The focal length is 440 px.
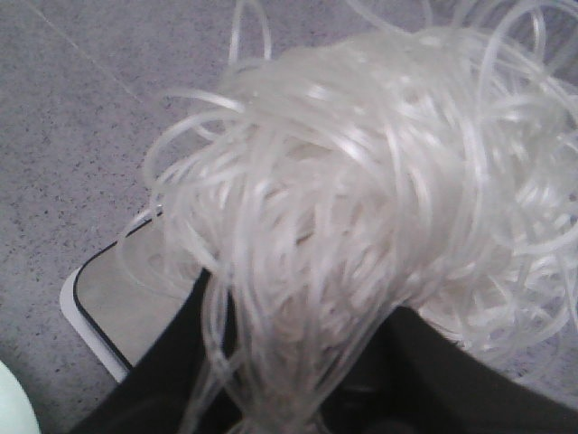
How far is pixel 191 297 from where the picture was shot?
0.314 ft

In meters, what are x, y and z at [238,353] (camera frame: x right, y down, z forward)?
(-0.010, 0.031, 0.088)

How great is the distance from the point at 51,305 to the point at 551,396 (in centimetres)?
29.4

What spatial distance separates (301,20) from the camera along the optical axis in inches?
18.77

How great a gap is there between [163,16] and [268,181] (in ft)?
1.310

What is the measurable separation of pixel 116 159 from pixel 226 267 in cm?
25.5

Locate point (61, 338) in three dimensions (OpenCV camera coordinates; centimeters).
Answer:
(-12.1, 7.5, 23.8)

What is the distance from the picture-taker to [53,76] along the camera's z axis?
0.365 m

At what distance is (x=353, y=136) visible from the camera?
104mm

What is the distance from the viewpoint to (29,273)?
0.259m

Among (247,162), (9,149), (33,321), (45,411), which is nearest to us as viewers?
(247,162)

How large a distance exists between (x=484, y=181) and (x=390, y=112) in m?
0.029

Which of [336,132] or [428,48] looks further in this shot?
[428,48]

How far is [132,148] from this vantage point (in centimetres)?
33.1

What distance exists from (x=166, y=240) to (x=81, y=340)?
0.498 feet

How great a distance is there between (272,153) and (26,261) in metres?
0.224

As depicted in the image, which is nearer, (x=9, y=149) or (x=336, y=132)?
(x=336, y=132)

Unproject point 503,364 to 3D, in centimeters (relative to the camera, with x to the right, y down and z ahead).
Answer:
(13.0, 10.2, 27.2)

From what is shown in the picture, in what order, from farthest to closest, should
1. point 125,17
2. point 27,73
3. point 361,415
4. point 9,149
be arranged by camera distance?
1. point 125,17
2. point 27,73
3. point 9,149
4. point 361,415

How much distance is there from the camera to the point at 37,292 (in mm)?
253

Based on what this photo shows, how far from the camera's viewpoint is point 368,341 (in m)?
0.089

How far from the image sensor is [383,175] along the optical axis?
0.101m

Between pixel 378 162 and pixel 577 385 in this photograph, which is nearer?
pixel 378 162
